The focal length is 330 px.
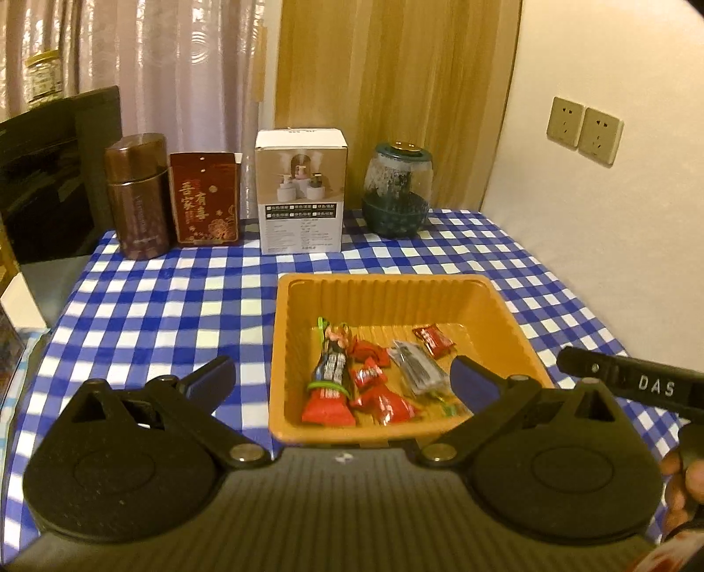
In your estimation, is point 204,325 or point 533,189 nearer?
point 204,325

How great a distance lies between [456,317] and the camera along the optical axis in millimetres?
429

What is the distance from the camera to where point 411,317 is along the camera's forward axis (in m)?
0.420

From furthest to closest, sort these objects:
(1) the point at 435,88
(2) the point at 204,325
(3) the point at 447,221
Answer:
(3) the point at 447,221, (1) the point at 435,88, (2) the point at 204,325

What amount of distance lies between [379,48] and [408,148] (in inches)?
8.01

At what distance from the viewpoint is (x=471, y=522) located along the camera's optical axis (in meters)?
0.040

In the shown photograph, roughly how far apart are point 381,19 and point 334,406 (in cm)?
61.3

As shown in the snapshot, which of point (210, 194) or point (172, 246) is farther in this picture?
point (172, 246)

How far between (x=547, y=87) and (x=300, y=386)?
27.54 inches

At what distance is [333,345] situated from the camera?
1.152ft

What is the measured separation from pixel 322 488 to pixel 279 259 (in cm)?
49.0

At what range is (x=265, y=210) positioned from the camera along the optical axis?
0.488 m

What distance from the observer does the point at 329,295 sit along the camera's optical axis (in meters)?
0.396

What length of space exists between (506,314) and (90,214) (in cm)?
81.6

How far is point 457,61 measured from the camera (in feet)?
1.752

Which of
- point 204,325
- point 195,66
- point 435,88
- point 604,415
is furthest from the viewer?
point 195,66

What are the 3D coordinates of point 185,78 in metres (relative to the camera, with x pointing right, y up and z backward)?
(-0.659, 0.831, -1.067)

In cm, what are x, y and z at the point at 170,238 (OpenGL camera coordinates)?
(-29.7, 6.8, -50.9)

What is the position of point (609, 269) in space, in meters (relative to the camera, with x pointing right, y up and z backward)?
(0.465, 0.015, -0.436)

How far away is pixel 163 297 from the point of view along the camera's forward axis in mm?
417

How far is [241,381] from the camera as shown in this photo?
0.330 metres

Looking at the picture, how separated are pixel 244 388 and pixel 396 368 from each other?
0.559 feet
